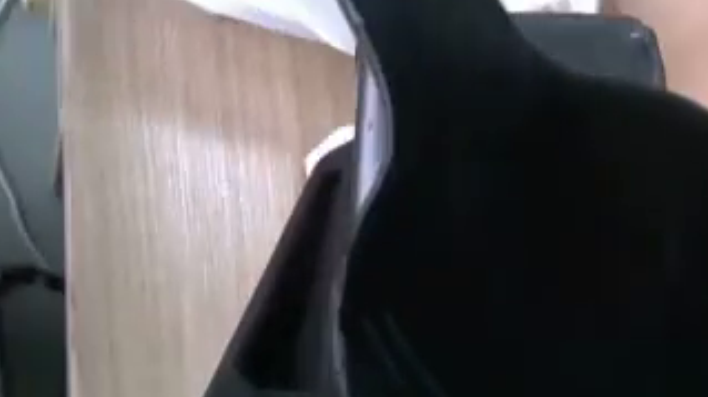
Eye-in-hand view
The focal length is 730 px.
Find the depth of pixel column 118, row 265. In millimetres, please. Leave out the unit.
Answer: 402
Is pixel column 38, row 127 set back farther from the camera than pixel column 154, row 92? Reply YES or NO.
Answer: YES
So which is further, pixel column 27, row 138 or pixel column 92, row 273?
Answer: pixel column 27, row 138
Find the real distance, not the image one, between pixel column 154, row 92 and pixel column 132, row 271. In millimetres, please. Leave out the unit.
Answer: 111
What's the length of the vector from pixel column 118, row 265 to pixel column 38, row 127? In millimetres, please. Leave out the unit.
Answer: 788
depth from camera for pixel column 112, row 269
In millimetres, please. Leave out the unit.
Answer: 399
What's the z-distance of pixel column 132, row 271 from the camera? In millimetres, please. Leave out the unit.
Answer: 403
